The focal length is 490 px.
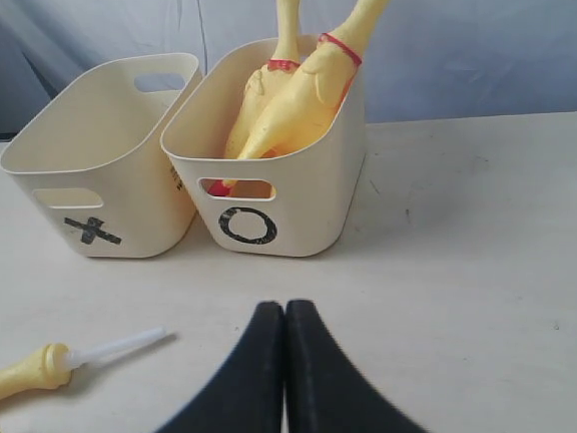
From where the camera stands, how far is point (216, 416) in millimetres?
71

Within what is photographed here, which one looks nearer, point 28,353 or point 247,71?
point 28,353

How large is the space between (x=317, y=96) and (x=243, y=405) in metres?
0.423

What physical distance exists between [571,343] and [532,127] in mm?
304

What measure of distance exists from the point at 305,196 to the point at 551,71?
0.462 metres

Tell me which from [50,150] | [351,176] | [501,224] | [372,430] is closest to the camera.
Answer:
[372,430]

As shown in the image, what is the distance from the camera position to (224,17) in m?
0.792

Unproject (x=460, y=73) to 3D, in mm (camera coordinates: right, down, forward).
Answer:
(254, -212, 732)

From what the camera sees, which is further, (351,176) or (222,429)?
(351,176)

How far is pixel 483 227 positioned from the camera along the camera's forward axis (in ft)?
1.679

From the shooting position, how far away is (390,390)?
40.7cm

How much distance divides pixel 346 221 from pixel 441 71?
1.068 feet

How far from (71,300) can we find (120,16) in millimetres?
528

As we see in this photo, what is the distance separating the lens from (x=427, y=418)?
0.384 metres

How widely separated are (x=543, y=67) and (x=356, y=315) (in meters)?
0.478

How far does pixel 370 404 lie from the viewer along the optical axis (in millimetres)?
74

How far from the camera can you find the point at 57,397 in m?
0.472

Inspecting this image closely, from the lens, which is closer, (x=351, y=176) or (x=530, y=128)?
(x=351, y=176)

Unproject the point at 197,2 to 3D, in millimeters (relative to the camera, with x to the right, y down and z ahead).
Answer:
(-146, -344, 788)

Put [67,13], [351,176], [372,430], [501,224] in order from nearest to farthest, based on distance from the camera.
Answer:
[372,430] < [501,224] < [351,176] < [67,13]

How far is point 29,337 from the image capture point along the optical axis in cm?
53.6

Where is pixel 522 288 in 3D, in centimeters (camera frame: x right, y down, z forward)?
(21.0, 6.4, 44.9)

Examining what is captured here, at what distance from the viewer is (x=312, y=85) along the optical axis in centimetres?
46.9
